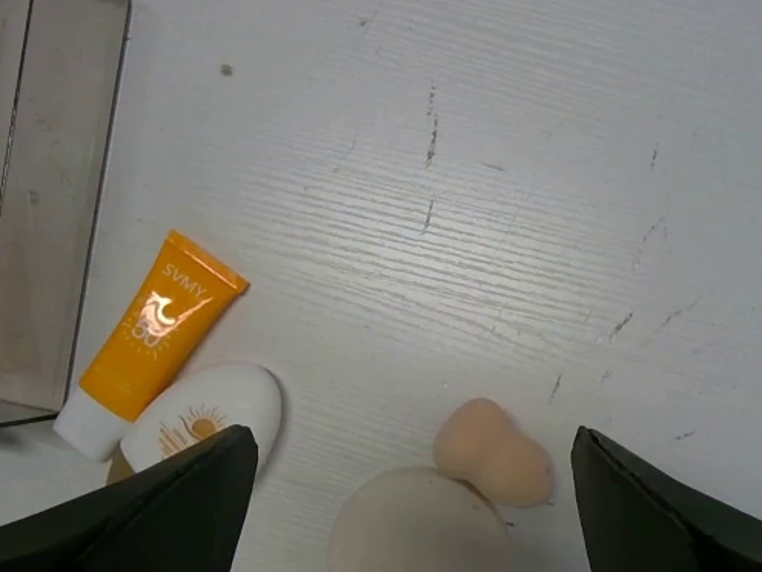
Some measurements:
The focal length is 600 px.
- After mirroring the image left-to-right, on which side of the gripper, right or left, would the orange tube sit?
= right
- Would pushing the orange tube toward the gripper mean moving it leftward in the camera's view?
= no
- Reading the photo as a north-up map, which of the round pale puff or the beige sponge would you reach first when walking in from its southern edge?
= the round pale puff
